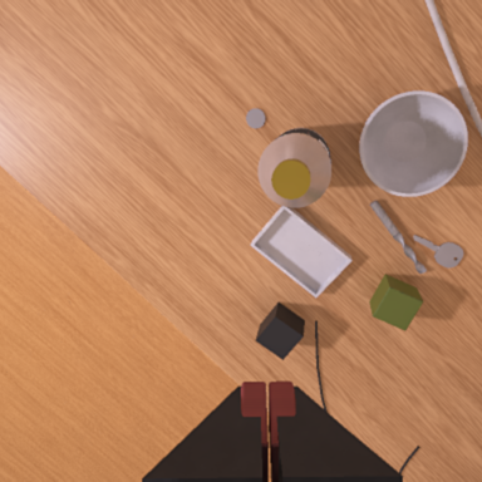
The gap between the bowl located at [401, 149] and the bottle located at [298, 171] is 2.7 cm.
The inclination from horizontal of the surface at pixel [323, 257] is 0 deg.
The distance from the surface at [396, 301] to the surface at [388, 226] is 7.9 cm.
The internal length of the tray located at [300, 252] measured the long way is 8.9 cm.
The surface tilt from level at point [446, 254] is 0 deg.
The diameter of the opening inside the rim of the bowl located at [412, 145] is 8.9 cm.
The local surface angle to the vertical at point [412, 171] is 47 deg.
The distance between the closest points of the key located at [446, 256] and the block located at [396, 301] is 3.6 cm.
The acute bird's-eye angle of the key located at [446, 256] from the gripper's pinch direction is 28 deg.
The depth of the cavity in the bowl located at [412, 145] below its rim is 4.1 cm.
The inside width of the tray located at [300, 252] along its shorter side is 5.3 cm.
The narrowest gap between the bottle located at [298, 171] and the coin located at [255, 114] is 2.0 cm.
